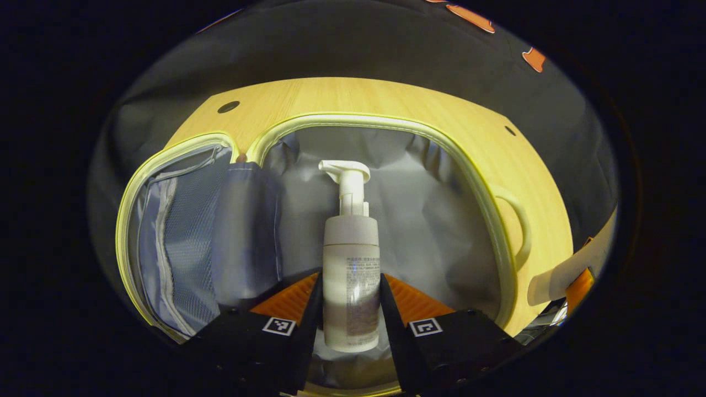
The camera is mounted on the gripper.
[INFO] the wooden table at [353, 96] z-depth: 30.5 centimetres
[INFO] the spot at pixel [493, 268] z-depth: 10.6 centimetres
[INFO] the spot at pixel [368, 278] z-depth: 11.3 centimetres
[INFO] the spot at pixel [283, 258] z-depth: 14.5 centimetres
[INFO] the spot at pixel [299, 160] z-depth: 19.5 centimetres
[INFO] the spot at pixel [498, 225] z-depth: 10.7 centimetres
